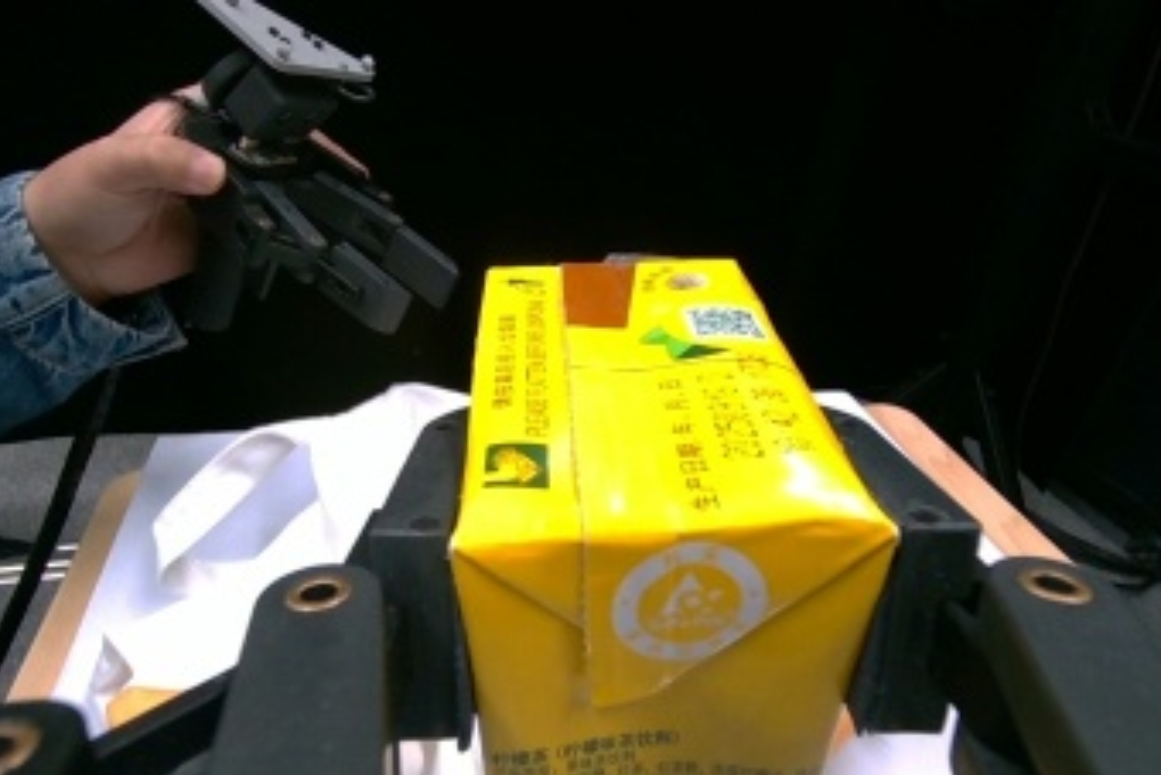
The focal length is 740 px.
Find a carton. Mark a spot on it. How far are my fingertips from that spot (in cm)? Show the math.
Where the fingertips would meet: pixel (633, 466), depth ≈ 11.2 cm
Carton: pixel (674, 537), depth ≈ 6.5 cm
Ahead = object depth − fingertip depth = 6.5 − 11.2 = -4.7 cm
Right of the fingertips ≈ 0.0 cm
Down from the fingertips ≈ 0.3 cm
Straight-line distance = √(ahead² + right² + down²) = √((-4.7)² + 0.0² + 0.3²) = 4.7 cm
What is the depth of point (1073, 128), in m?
1.16
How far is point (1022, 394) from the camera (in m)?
1.41
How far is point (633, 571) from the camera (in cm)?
6.6
